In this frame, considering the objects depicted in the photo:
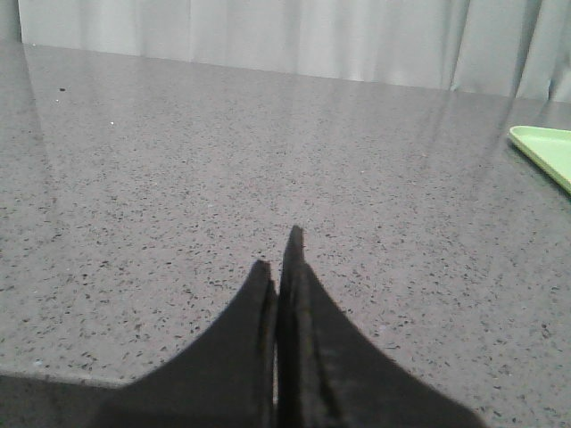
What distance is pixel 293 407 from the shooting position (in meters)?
0.08

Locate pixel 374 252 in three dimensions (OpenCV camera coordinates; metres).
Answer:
(0.055, 0.037, 0.273)

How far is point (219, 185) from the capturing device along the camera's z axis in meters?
0.34

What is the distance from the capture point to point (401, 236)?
29.4cm

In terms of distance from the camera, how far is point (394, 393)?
60mm

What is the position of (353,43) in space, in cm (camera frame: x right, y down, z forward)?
(11.1, -24.9, 72.3)

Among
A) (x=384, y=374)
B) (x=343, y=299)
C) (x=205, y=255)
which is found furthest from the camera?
(x=205, y=255)

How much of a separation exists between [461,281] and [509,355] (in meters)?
0.06

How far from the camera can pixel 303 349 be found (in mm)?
76

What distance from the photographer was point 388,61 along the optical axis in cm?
73.1

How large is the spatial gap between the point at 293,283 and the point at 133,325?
0.13m

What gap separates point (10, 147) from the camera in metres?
0.36

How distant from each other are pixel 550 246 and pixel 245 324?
0.29 metres

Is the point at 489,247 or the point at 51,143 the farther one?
the point at 51,143

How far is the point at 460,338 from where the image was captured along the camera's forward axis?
214 mm

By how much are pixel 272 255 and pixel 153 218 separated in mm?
86

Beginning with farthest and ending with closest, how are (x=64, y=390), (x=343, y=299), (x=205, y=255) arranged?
1. (x=205, y=255)
2. (x=343, y=299)
3. (x=64, y=390)

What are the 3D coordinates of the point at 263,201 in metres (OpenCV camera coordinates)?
(-0.017, 0.005, 0.322)

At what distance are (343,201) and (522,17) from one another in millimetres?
550

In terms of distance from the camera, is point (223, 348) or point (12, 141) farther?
point (12, 141)

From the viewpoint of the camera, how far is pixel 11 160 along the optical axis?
13.54 inches

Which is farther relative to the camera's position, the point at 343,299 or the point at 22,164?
the point at 22,164

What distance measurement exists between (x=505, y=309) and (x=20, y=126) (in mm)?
422
